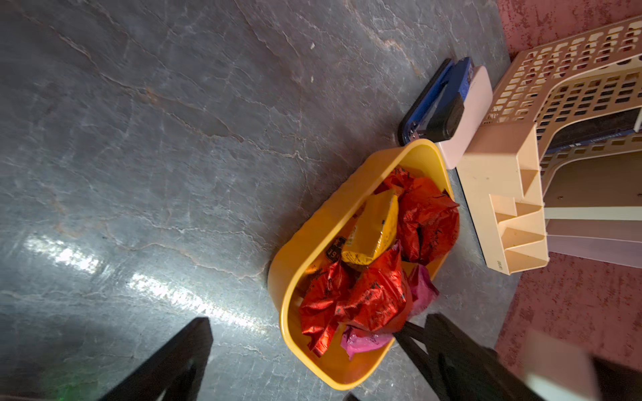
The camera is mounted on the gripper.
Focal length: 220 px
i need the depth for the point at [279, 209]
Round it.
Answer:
The camera is 23 cm from the point at [279, 209].
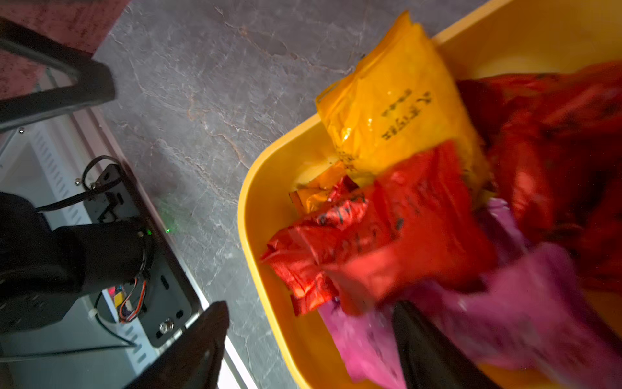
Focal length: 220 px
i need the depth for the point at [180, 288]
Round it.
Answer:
The camera is 22 cm from the point at [180, 288].
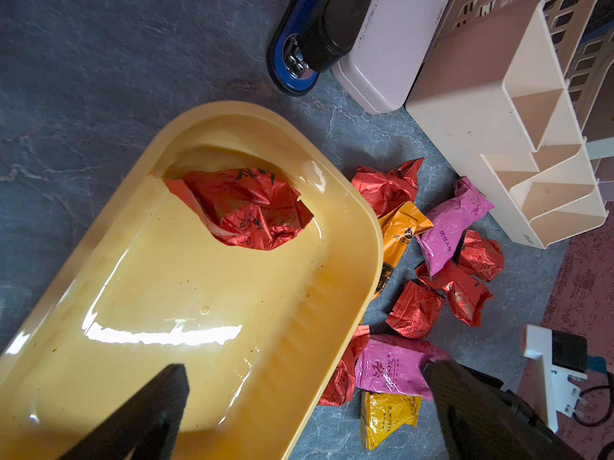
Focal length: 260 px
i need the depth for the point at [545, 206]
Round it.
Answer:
The camera is 34 cm from the point at [545, 206].
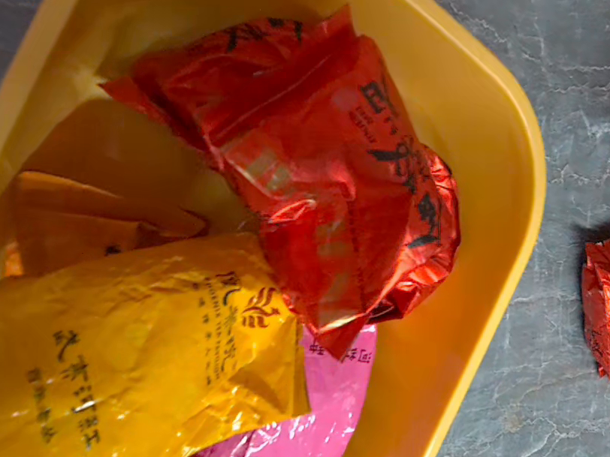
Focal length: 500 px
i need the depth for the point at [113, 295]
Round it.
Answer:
The camera is 13 cm from the point at [113, 295].
